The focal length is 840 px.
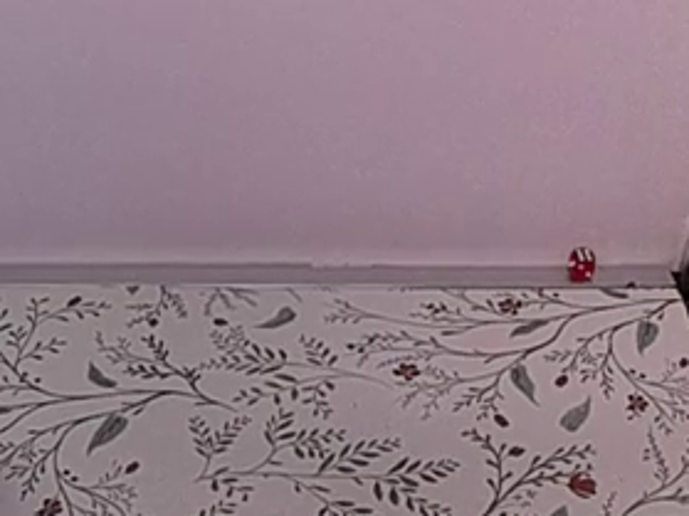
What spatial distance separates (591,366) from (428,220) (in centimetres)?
15.4

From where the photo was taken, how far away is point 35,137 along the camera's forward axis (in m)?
0.534

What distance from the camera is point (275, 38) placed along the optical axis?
1.638 ft

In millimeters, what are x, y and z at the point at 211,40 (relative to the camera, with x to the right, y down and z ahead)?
(-79, -133, 498)

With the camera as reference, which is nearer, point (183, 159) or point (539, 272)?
point (183, 159)

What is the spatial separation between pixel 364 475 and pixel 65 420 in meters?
0.176

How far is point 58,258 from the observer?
0.595 m

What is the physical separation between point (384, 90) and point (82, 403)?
268 mm

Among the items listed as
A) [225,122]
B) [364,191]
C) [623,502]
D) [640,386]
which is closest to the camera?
[623,502]

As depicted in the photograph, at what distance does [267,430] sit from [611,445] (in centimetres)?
19.7

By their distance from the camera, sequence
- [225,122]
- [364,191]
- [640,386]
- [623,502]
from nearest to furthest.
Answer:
[623,502]
[640,386]
[225,122]
[364,191]

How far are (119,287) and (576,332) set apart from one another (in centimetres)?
30.8

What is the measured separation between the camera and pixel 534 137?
0.547 meters

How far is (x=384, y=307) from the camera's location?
55.2 centimetres

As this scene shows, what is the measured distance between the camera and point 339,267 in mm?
600

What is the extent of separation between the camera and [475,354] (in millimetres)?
518

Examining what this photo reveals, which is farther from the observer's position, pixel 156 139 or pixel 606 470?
pixel 156 139

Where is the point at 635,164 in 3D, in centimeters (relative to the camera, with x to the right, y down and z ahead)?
(20.4, -6.4, 56.2)

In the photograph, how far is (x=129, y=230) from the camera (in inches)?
22.98

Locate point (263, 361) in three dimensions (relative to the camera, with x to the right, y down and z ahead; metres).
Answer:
(-0.049, 0.063, 0.511)

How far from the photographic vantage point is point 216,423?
18.50 inches

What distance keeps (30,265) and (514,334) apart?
347mm

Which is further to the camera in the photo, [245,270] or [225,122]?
[245,270]
